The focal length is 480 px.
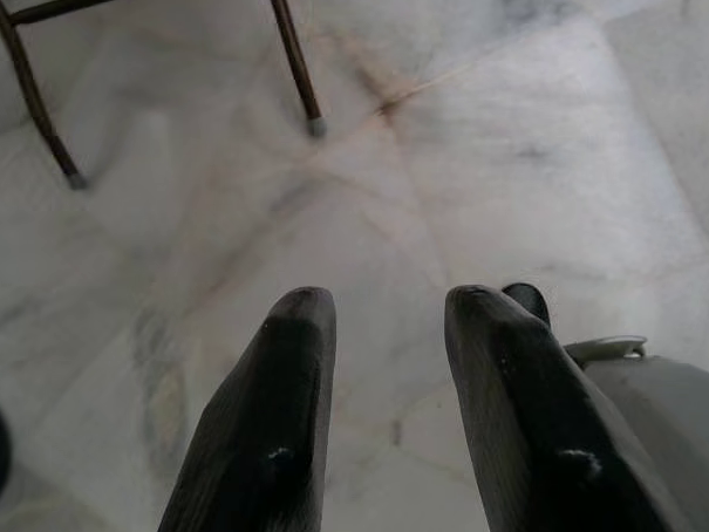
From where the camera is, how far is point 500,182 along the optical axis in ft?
2.153

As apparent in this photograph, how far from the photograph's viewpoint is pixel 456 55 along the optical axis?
2.243 feet

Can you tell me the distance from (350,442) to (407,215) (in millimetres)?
326

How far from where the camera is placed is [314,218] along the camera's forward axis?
0.697 meters

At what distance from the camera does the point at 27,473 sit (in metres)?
0.812

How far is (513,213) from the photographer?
0.649 m

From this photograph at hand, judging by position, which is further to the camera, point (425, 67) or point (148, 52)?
point (148, 52)

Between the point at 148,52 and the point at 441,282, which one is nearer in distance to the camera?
the point at 441,282

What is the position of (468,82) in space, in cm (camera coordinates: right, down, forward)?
(16.2, -26.2, 67.7)

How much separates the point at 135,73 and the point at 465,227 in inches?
25.48

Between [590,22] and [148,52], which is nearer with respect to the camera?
[590,22]

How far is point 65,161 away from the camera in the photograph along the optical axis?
806 millimetres

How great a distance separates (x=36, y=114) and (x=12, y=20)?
135mm

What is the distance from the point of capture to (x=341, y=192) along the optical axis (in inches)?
27.27

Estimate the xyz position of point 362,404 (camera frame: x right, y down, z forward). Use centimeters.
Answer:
(1.2, 19.2, 66.1)

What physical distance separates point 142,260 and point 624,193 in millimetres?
730

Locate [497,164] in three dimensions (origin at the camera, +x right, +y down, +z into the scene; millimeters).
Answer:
(198, -141, 659)

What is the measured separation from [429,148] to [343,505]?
1.684 feet

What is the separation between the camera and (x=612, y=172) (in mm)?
634

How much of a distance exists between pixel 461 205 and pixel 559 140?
0.160 meters

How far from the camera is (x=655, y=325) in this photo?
0.608m
